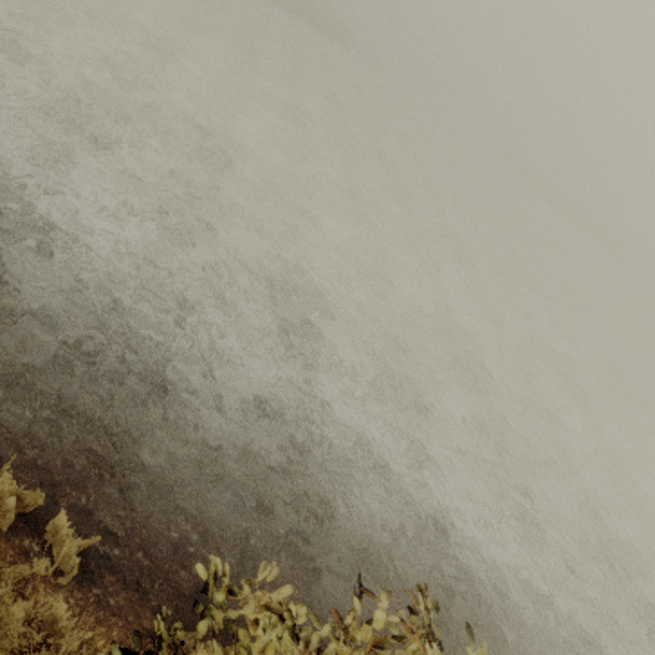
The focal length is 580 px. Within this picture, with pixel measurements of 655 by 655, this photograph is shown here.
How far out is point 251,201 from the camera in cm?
1213

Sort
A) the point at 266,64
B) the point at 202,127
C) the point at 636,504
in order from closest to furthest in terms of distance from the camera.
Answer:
the point at 202,127 → the point at 636,504 → the point at 266,64

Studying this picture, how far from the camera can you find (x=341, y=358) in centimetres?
993

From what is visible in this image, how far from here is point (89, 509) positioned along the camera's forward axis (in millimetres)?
5161

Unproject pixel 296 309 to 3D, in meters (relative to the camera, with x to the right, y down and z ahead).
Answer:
(-0.55, -0.37, 10.07)

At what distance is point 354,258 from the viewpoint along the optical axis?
1373 centimetres

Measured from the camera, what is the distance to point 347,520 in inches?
286

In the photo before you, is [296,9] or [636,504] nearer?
[636,504]

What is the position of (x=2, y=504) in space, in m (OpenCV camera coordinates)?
(-2.45, 1.29, 4.48)

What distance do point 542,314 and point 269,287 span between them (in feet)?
49.6

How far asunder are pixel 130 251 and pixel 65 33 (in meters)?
7.48

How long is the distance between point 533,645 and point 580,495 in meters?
5.09

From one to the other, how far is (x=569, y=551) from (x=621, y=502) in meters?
4.01

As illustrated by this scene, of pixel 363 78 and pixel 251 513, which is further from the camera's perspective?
pixel 363 78

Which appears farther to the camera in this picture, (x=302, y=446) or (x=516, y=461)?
(x=516, y=461)

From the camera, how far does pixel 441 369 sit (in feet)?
40.8

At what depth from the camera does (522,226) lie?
33.8 meters

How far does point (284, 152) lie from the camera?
630 inches

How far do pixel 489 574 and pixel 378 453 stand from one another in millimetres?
2040

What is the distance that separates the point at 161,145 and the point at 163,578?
8.50 metres

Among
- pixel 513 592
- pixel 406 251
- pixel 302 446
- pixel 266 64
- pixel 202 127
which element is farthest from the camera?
pixel 266 64

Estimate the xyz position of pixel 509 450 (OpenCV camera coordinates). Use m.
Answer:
(3.42, 2.20, 11.78)

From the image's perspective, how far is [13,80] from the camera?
9085mm
